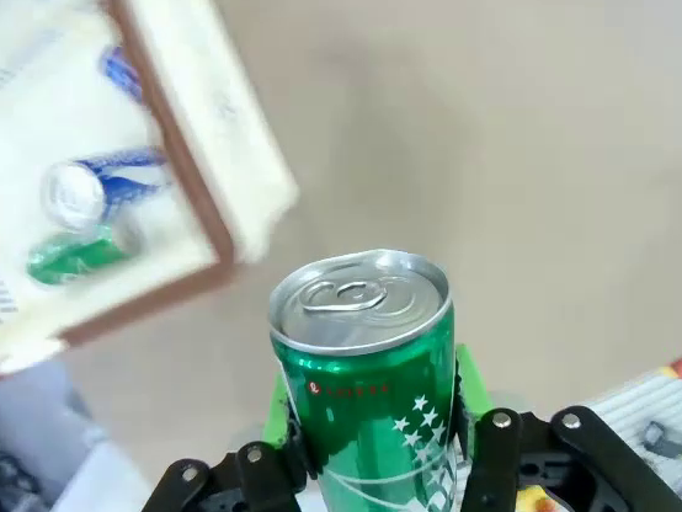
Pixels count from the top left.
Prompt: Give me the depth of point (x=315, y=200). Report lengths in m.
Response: approximately 0.407 metres

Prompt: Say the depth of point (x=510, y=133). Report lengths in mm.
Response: approximately 379 millimetres

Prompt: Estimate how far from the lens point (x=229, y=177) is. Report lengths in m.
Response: approximately 0.241 metres

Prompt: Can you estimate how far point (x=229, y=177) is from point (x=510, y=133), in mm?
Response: approximately 266 millimetres

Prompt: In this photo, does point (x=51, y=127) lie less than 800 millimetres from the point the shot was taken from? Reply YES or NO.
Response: YES

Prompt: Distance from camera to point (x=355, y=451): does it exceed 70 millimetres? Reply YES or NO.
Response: YES

